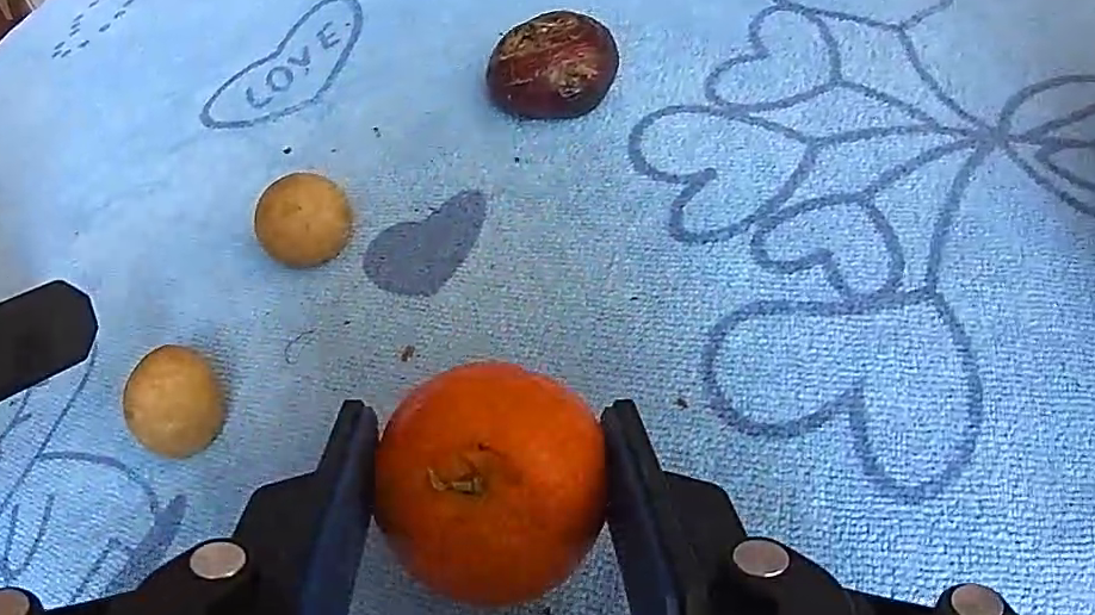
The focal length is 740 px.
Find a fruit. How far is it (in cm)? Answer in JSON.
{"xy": [487, 455], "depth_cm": 10.2}
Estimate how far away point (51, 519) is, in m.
0.16
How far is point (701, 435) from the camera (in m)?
0.14
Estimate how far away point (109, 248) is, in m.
0.24
